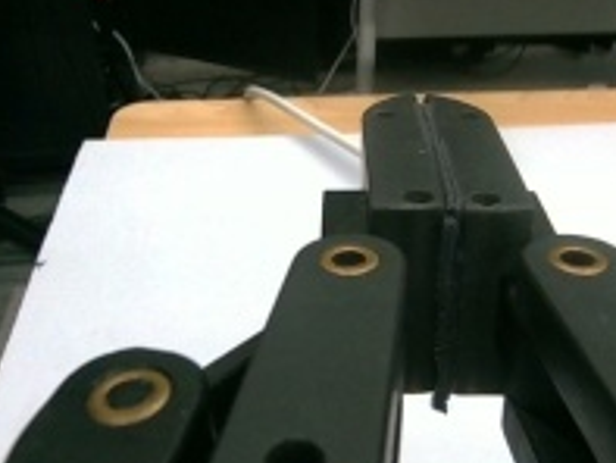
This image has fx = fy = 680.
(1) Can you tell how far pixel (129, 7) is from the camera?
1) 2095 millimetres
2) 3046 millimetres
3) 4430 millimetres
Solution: 1
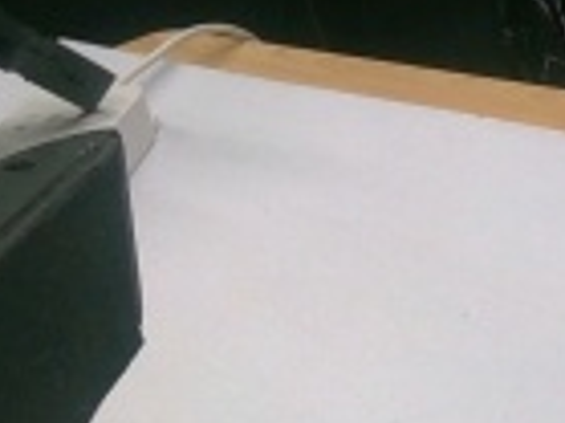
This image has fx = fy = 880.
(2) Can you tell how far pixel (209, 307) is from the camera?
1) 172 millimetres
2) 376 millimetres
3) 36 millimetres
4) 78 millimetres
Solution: 2
